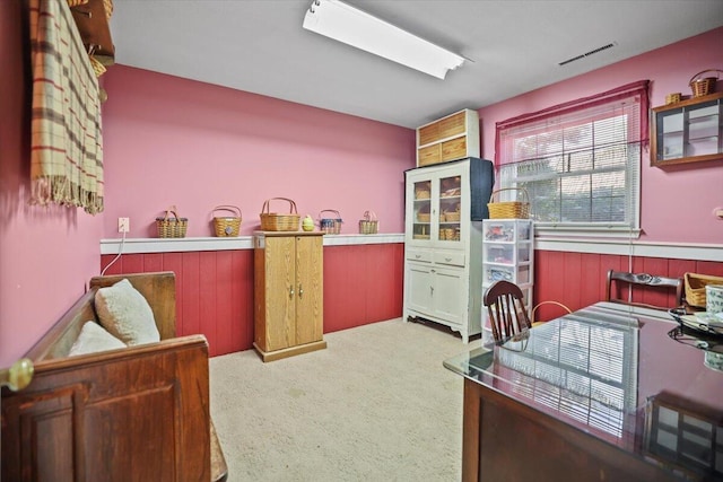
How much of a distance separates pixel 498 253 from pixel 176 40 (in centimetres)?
315

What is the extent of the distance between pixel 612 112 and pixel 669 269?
4.22 feet

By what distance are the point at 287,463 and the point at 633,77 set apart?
3.55 metres

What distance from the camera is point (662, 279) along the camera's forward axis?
2.37 m

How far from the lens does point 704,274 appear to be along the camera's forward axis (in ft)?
7.39

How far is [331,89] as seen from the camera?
10.4 ft

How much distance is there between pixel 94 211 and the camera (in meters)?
1.60

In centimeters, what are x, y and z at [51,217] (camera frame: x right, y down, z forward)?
(-117, -9, 129)

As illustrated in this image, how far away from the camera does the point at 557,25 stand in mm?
2188

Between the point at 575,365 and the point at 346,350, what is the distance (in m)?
2.32

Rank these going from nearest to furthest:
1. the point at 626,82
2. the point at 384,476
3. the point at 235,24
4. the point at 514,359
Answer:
the point at 514,359
the point at 384,476
the point at 235,24
the point at 626,82

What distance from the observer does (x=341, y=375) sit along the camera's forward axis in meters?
2.69

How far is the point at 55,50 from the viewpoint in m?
0.95

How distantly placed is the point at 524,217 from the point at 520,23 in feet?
5.33

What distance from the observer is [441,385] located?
2500 mm

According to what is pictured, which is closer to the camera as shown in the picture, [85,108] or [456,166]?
[85,108]

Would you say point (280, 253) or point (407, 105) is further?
point (407, 105)

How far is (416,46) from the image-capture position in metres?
2.39

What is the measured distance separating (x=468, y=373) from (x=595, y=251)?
2397mm

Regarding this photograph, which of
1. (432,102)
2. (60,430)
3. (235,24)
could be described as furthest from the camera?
(432,102)

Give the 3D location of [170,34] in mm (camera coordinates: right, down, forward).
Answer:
(-1286, -1388, 2289)

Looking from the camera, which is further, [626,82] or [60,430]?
[626,82]

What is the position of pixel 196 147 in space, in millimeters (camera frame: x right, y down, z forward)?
(-1471, -833, 3029)
